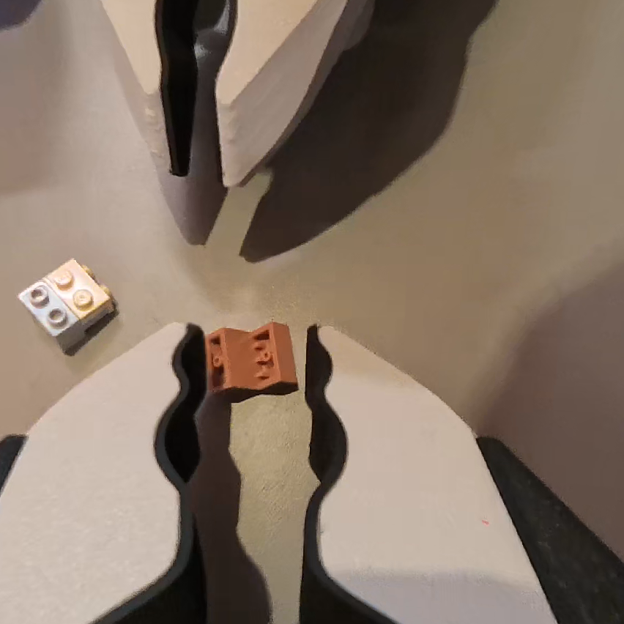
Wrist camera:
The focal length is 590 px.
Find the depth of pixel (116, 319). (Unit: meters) 0.158 meters.
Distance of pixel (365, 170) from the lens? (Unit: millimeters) 178 millimeters.
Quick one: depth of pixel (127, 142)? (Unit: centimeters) 17.9 centimeters.
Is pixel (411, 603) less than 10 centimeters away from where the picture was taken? Yes.
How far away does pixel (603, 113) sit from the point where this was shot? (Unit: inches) 7.4 inches.
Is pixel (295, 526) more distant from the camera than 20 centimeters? No.
